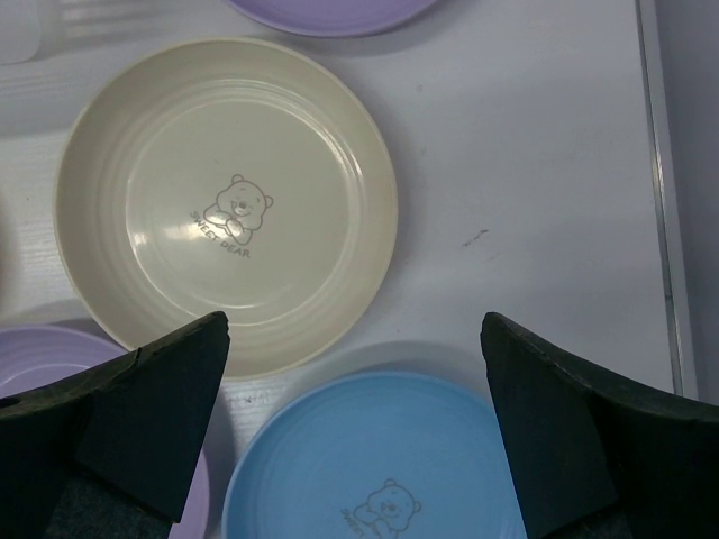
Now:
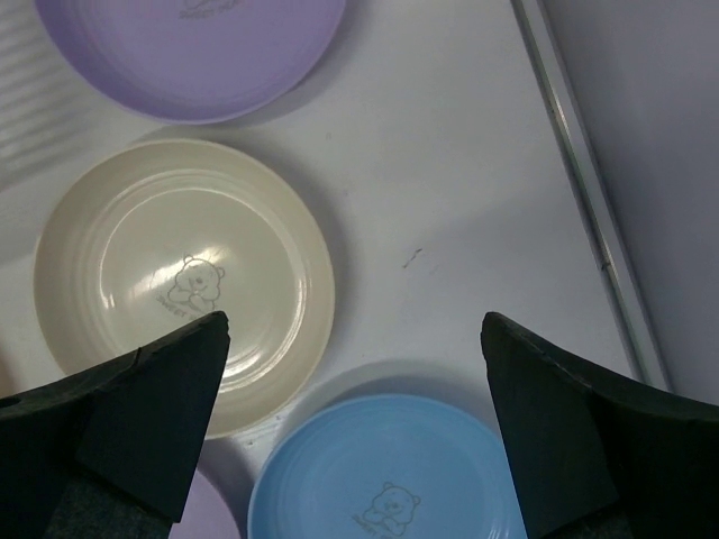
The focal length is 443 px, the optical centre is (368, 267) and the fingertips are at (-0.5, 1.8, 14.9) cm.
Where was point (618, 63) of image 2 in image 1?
out of view
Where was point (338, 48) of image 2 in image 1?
[451, 1]
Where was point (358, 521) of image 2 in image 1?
[347, 517]
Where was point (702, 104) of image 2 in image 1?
out of view
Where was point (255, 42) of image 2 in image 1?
out of view
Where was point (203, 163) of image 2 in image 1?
[283, 78]
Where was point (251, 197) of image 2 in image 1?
[325, 126]
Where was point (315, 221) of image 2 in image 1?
[392, 170]
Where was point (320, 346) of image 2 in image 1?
[358, 309]
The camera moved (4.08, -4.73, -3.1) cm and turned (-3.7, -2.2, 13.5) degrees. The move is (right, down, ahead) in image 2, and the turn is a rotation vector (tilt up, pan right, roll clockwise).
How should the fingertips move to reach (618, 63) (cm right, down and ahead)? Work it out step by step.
Match in image 1: out of view, so can't triangulate
Depth: about 28.8 cm
Right of the camera: about 16.5 cm
Down from the camera: about -13.4 cm
Offset = (right, down, depth) - fingertips = (16.5, -13.4, 28.8) - (-0.5, 1.8, 14.9) = (17.0, -15.2, 13.9) cm
Would closing now pinch that exact spot? no
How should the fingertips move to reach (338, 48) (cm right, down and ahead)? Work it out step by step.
Match in image 1: (451, 1)
Lens distortion: small
Without the rotation = (451, 1) rotated by (3.7, 2.2, -13.5) degrees = (401, -56)
Shift in y = -56 - 48 = -104 px
Pixels from centre = -56 - 267 = -323 px
Depth = (focal length * move down - pixels from centre * move ahead) / shift = (443 * (-4.73) - (-323) * (-3.1)) / (-104) = (-2095.39 - 1001.3) / (-104) = -3096.69 / (-104) = 29.8 cm
Right of the camera = (x - centre x) * depth / focal length = (338 - 368) * 29.8 / 443 = -2.0 cm
Down from the camera = (y - centre y) * depth / focal length = (48 - 267) * 29.8 / 443 = -14.7 cm
Offset = (right, down, depth) - fingertips = (-2.0, -14.7, 29.8) - (-0.5, 1.8, 14.9) = (-1.5, -16.5, 14.9) cm
Would closing now pinch that exact spot? no
